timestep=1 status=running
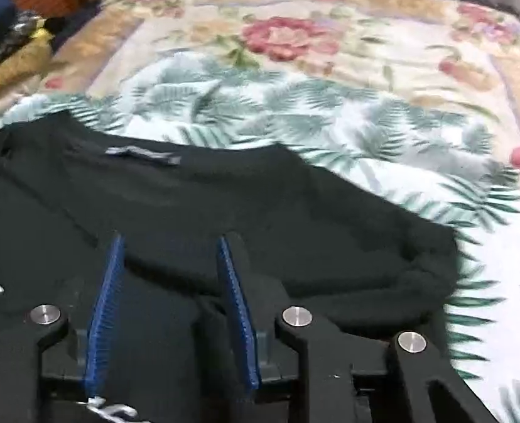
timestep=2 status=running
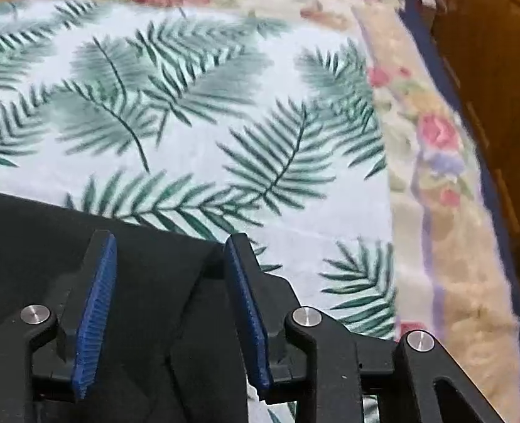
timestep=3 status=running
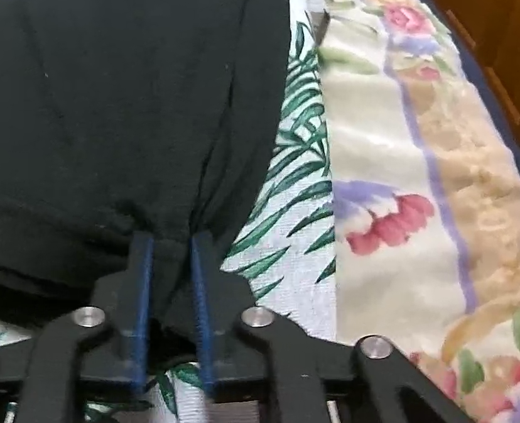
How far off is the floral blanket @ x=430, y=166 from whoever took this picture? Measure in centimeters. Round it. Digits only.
47

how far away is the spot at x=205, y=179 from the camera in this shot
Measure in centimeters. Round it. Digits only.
13

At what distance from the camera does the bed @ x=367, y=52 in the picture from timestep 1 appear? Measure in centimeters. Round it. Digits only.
84

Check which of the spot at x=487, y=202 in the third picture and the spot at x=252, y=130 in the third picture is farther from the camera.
spot at x=487, y=202 in the third picture

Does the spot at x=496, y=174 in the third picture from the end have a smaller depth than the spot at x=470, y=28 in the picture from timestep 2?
Yes

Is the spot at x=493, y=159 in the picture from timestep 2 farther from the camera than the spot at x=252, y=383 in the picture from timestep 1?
Yes

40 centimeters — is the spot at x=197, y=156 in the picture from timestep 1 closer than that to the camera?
Yes

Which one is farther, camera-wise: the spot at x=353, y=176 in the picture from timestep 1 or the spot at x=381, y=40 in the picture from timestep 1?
spot at x=381, y=40 in the picture from timestep 1

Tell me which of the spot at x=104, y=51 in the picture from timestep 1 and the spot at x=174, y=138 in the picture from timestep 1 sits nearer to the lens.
spot at x=174, y=138 in the picture from timestep 1

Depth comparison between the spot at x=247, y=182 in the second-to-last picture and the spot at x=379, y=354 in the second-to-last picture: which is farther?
spot at x=247, y=182 in the second-to-last picture

